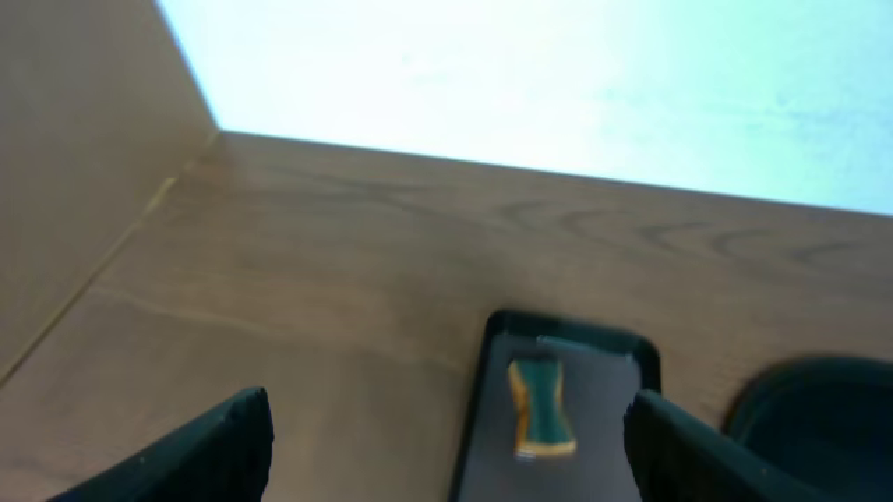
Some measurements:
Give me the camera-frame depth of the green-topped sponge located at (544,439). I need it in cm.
around 43.2 centimetres
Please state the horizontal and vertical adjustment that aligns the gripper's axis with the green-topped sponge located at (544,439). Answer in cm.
9.0 centimetres right, 27.9 centimetres down
